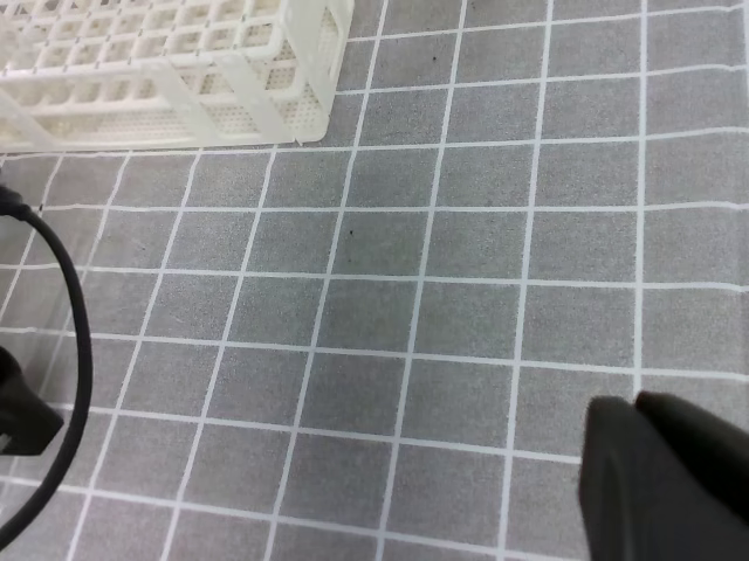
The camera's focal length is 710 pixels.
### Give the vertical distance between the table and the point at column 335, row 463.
roughly 0.000 m

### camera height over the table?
roughly 0.290 m

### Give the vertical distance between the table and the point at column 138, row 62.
roughly 0.064 m

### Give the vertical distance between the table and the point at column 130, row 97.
roughly 0.038 m

